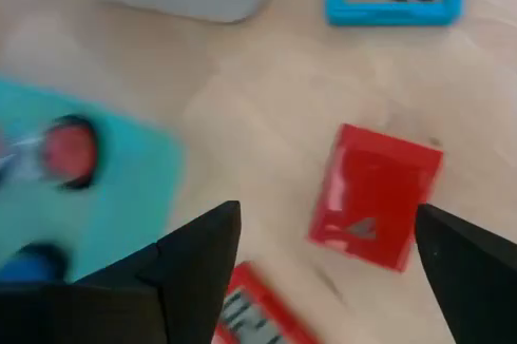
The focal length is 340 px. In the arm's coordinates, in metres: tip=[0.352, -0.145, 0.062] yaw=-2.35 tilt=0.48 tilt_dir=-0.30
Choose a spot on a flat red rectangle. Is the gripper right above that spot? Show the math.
Flat red rectangle: pixel (378, 196)
Where the gripper would land: (340, 207)
Gap right in the image: about 0.016 m
Gap up in the image: about 0.005 m
Image right, in the arm's axes = (cos(yaw), sin(yaw)) = (cos(-2.35), sin(-2.35)) = (-0.703, -0.711)
Image up, in the arm's axes = (-sin(yaw), cos(yaw)) = (0.711, -0.703)
Move = gap right * image right + gap up * image up = 0.016 * (-0.703, -0.711) + 0.005 * (0.711, -0.703) = (-0.008, -0.015) m
Goal = tip + move = (0.352, -0.145) + (-0.008, -0.015) = (0.344, -0.160) m
Distance to move = sqrt((-0.008)^2 + (-0.015)^2) = 0.017 m
Lined up (within 0.02 m)? 0.017 < 0.02, so yes
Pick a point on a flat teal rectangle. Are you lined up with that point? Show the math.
Flat teal rectangle: pixel (135, 180)
Where the gripper would land: (340, 207)
Gap right in the image: about -0.122 m
Gap up in the image: about 0.013 m
Image right, in the arm's axes = (cos(yaw), sin(yaw)) = (cos(-2.35), sin(-2.35)) = (-0.703, -0.711)
Image up, in the arm's axes = (-sin(yaw), cos(yaw)) = (0.711, -0.703)
Move = gap right * image right + gap up * image up = -0.122 * (-0.703, -0.711) + 0.013 * (0.711, -0.703) = (0.095, 0.078) m
Goal = tip + move = (0.352, -0.145) + (0.095, 0.078) = (0.447, -0.067) m
Distance to move = sqrt(0.095^2 + 0.078^2) = 0.123 m
Lined up (within 0.02 m)? 0.123 >= 0.02, so no
